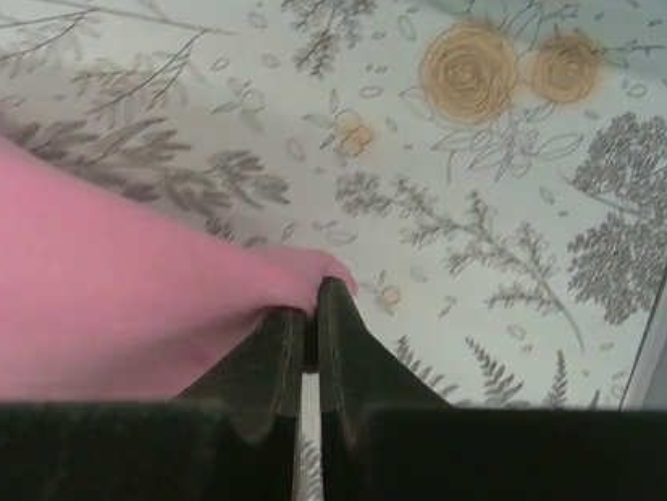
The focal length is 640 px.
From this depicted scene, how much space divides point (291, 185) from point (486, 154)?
0.080 metres

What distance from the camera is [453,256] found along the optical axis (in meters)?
0.261

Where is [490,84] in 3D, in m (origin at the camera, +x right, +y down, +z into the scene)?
(0.062, -0.065, 0.248)

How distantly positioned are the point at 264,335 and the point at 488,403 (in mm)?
196

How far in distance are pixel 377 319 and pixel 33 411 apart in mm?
230

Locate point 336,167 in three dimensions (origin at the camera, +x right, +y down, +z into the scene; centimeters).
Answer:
(0.1, -3.2, 24.4)

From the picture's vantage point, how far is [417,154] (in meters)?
0.249

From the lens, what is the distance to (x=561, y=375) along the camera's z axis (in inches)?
11.10

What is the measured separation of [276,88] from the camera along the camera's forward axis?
0.767ft

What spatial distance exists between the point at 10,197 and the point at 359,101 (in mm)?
127

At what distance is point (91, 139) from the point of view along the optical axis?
226 millimetres

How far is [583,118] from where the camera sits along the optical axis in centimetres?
25.8

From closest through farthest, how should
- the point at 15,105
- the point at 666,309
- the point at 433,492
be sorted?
the point at 433,492 → the point at 15,105 → the point at 666,309

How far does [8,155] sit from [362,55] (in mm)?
129

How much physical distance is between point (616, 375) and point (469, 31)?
0.164m

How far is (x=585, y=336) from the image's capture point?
280 millimetres

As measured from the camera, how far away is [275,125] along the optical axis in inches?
9.32

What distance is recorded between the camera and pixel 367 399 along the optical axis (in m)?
0.081

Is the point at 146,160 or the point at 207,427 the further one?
the point at 146,160

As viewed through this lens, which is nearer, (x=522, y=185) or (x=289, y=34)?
(x=289, y=34)

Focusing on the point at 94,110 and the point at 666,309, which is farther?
the point at 666,309

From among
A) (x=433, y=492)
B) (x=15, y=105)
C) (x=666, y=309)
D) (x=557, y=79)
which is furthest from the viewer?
(x=666, y=309)

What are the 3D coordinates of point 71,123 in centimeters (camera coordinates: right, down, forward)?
(-9.4, -4.6, 22.4)
